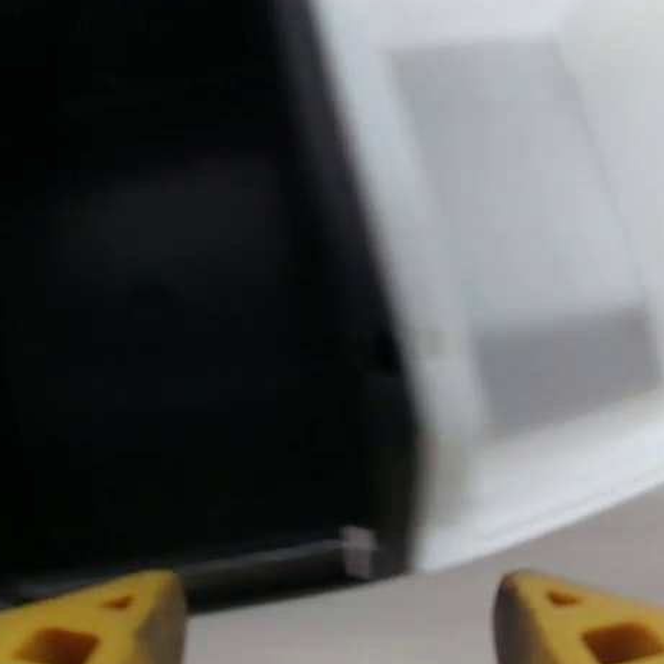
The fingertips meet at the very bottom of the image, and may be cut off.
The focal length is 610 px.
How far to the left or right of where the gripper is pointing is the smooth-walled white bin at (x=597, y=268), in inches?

3.8 in to the right, roughly.

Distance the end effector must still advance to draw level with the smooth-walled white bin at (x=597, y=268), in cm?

12.8 cm.

